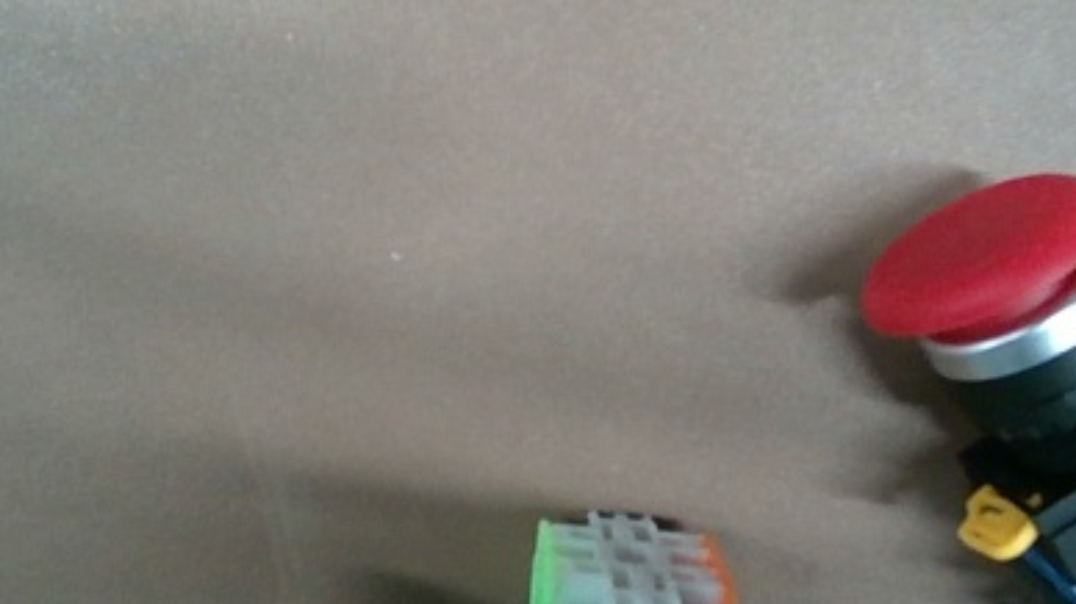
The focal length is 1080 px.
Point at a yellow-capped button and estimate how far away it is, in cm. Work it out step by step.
Position in the image: (996, 527)
Opposite edges: (965, 507), (1028, 548)
Size in pixels = sqrt((1028 - 965)^2 + (548 - 507)^2) = 75 px
Actual size ≈ 1.2 cm
Depth = focal length * actual size / size in pixels = 1080 * 1.2 / 75 = 17.3 cm
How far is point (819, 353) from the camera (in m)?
0.185
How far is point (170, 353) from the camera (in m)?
0.183
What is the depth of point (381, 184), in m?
0.179
